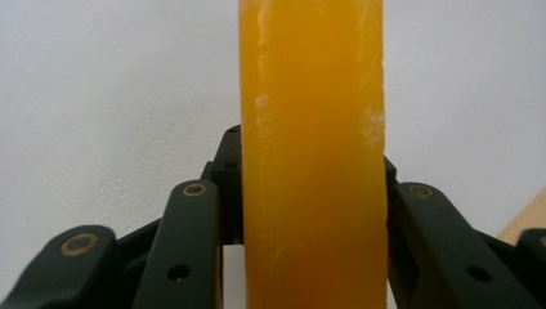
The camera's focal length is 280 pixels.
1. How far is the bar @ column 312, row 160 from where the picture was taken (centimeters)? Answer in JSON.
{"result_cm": 7.1}
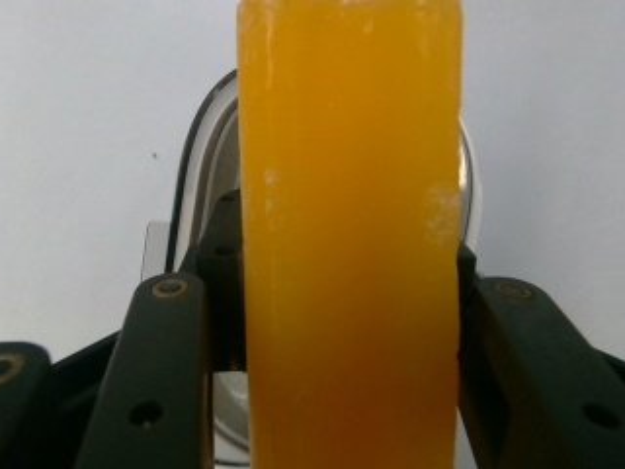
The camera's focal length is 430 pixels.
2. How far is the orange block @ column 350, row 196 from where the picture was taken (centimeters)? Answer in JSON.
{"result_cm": 7.1}
